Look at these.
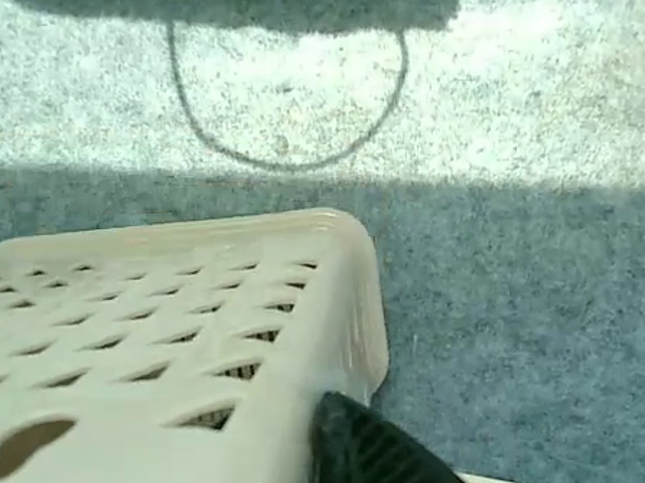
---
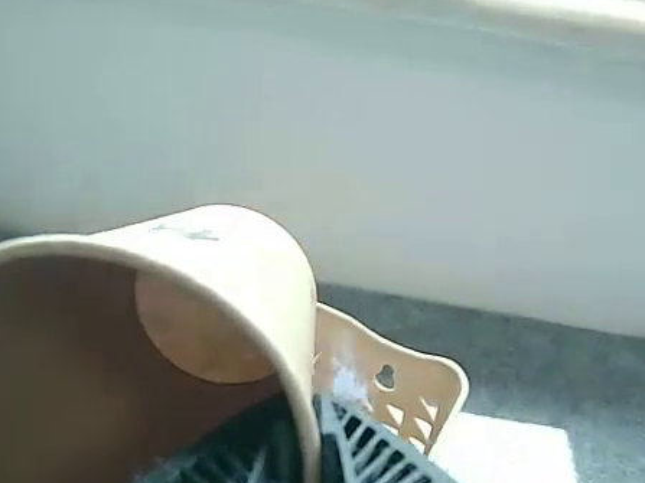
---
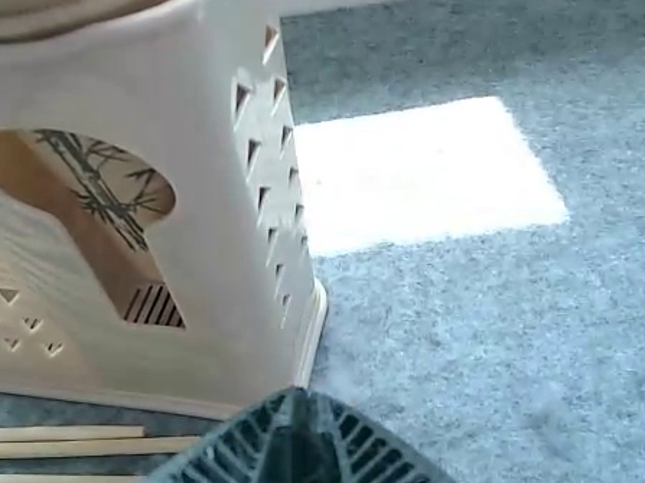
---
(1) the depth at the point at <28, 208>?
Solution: 170 millimetres.
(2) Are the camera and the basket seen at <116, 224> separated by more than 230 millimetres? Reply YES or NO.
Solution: NO.
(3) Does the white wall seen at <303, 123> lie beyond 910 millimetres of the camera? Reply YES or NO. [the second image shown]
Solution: NO.
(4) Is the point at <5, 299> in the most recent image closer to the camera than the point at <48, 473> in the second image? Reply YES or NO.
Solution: NO.
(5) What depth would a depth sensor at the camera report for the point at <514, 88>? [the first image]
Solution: 265 millimetres.
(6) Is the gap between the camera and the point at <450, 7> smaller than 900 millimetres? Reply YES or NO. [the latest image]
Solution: YES.
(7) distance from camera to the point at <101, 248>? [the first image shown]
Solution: 269 millimetres.
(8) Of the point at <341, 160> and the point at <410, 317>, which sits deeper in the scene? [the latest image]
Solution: The point at <341, 160>.
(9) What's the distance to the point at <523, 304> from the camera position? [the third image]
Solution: 264 millimetres.
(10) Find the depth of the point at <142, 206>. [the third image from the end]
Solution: 276 millimetres.
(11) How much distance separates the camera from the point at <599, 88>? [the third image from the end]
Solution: 261 millimetres.
